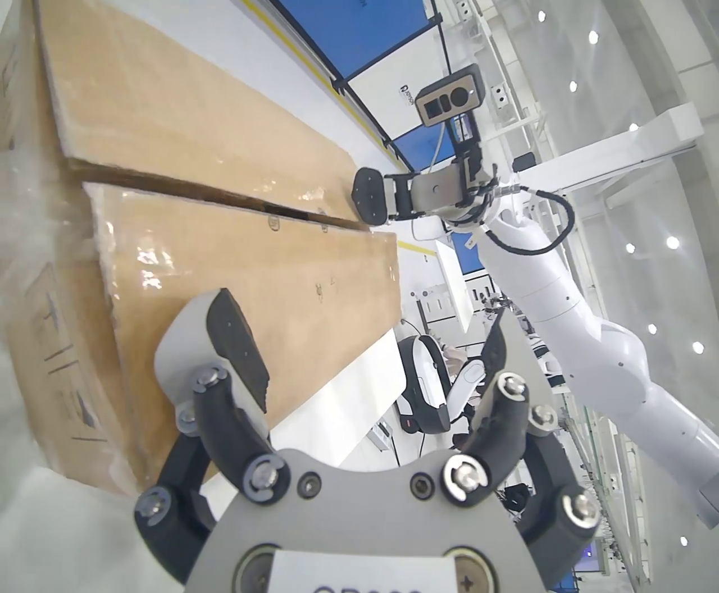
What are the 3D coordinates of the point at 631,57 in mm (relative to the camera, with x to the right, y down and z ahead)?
(4109, -3740, 3535)

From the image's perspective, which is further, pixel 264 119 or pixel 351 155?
pixel 351 155

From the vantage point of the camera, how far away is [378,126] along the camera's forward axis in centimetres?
339.5

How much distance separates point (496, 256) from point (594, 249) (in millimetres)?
7263

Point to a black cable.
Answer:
(572, 217)

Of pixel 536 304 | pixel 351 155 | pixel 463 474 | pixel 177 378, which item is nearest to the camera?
pixel 463 474

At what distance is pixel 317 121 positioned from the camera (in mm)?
2131

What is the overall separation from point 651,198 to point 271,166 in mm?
6889

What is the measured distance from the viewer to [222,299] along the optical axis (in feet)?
0.32

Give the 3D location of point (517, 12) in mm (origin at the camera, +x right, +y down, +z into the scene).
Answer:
(2780, -5307, 4475)

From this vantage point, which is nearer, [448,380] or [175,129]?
[175,129]

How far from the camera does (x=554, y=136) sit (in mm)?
5178

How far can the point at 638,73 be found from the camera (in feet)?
11.67

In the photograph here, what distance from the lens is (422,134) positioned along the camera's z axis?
144.23 inches

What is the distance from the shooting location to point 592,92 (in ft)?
14.73

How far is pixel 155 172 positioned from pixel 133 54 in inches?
2.82

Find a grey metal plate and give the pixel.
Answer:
(359, 522)

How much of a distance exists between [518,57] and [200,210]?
715.9 cm

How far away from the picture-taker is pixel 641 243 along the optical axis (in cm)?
494.0
